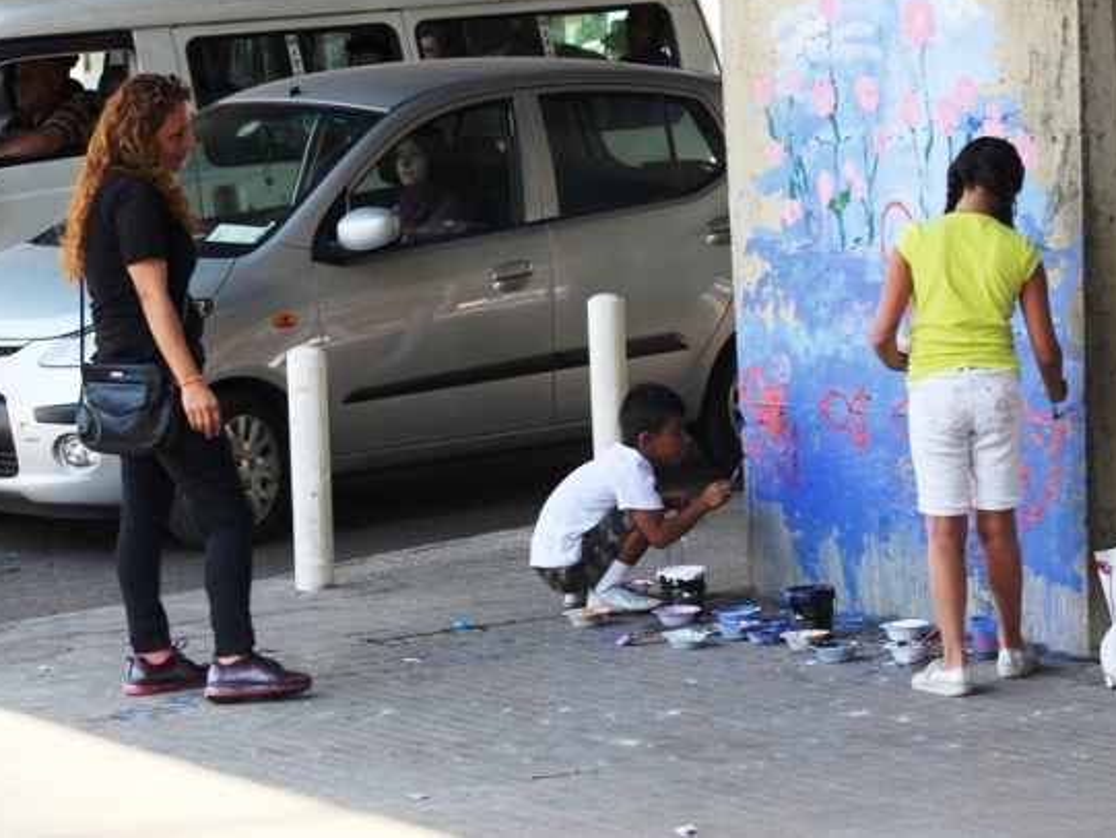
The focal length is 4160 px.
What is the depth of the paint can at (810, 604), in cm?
1247.1
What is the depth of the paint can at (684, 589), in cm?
1319.9
